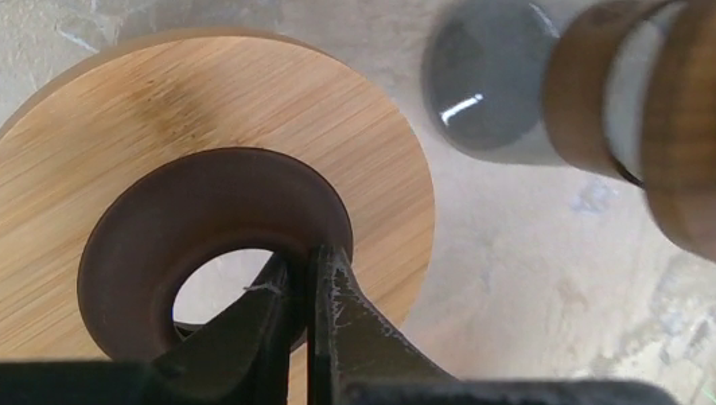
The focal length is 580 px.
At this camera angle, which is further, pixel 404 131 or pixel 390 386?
pixel 404 131

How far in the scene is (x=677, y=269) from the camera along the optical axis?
40.1 centimetres

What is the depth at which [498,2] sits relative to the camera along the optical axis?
281mm

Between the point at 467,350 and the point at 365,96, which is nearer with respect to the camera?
the point at 365,96

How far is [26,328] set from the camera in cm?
13.3

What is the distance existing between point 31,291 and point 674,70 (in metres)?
0.169

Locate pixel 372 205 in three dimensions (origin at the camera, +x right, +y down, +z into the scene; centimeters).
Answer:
(0.4, 0.0, 15.3)

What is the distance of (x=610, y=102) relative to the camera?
18.5 cm

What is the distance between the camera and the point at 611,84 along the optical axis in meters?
0.185

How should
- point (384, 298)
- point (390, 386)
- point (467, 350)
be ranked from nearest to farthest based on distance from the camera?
point (390, 386) → point (384, 298) → point (467, 350)

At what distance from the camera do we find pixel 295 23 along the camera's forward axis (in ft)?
0.805

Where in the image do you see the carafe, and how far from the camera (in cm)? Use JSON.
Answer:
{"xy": [498, 89], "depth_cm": 29.5}

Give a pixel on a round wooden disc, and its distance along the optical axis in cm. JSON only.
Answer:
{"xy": [74, 170], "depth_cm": 12.1}

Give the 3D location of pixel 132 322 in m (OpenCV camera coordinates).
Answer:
(-0.050, 0.026, 0.128)

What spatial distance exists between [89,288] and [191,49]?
0.057 meters

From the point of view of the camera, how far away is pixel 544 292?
0.354 metres

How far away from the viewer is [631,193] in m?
0.362

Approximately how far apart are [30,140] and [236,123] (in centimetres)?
4.2
